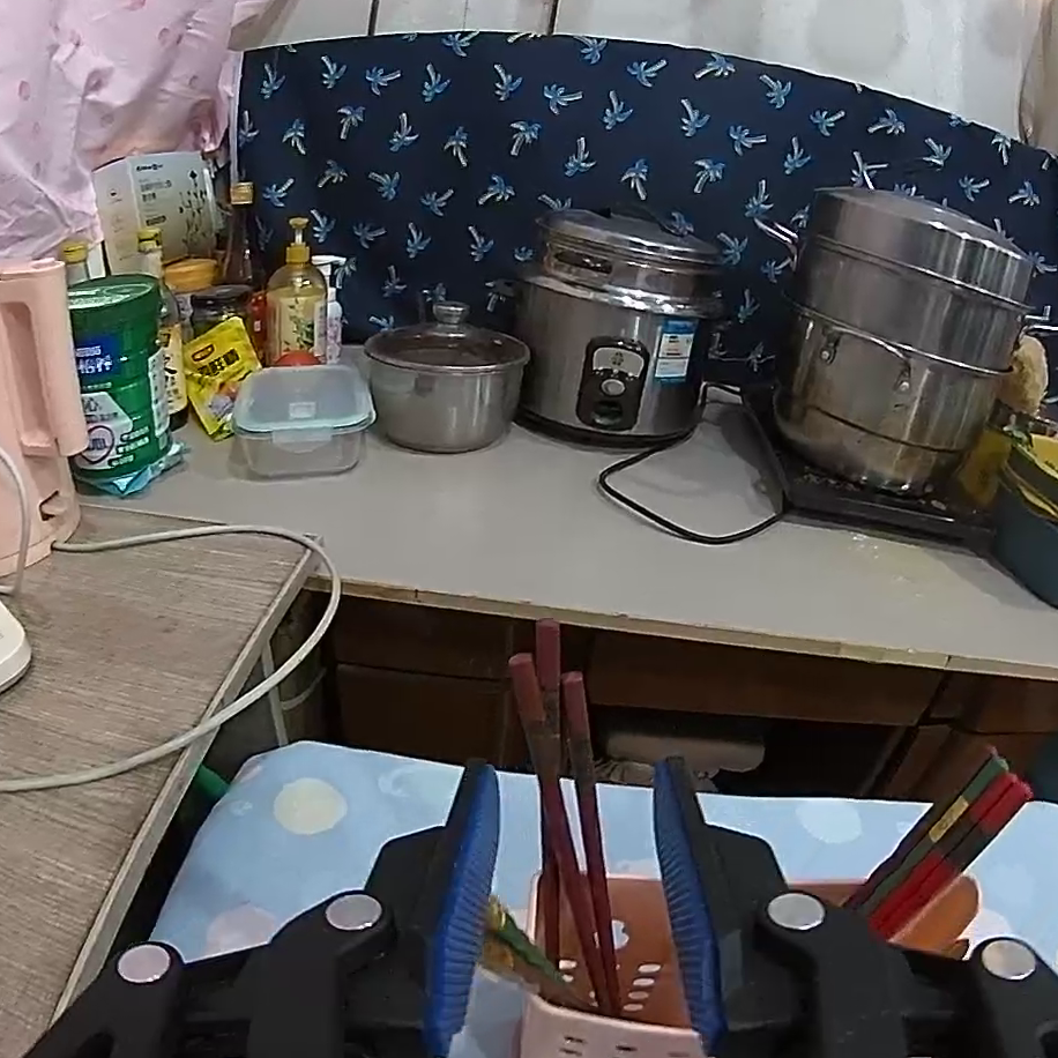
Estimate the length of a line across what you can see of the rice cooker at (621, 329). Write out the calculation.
Actual size ~ 23.0 cm
Edge pixels: (518, 319), (711, 338)
Apparent size = sqrt((711 - 518)**2 + (338 - 319)**2) = 194 px
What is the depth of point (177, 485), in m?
0.649
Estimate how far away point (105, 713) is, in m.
0.366
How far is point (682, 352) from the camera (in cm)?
78.7
